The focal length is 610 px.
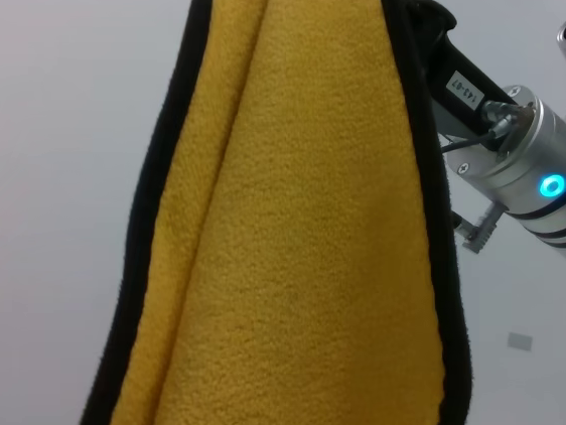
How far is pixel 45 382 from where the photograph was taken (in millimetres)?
563

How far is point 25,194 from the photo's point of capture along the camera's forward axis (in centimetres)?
54.8

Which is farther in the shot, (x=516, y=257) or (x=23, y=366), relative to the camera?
(x=516, y=257)

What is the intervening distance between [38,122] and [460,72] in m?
0.392

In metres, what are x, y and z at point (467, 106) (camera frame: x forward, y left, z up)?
(0.284, -0.085, 0.049)

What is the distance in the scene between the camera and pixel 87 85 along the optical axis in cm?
53.9

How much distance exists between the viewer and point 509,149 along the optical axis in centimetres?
28.8

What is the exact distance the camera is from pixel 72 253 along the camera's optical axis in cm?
54.3

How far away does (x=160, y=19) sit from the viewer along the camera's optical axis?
23.43 inches

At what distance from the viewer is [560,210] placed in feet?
0.998

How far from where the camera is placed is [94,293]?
0.544 metres

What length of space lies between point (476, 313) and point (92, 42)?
0.554 m

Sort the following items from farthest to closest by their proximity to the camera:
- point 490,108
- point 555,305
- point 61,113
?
point 555,305
point 61,113
point 490,108

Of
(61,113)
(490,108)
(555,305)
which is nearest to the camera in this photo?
(490,108)

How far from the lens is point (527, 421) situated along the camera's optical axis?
2.420ft

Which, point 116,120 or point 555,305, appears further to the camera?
point 555,305

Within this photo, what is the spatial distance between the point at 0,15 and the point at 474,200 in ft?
1.931

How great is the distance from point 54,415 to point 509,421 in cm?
51.8

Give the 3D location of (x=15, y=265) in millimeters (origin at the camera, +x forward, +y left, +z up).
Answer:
(551, 239, -47)

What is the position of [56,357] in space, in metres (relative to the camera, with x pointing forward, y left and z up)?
(0.558, 0.205, -0.131)

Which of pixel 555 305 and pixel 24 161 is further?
pixel 555 305

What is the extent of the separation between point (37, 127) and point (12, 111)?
2.8cm

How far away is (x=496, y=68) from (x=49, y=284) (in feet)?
2.040
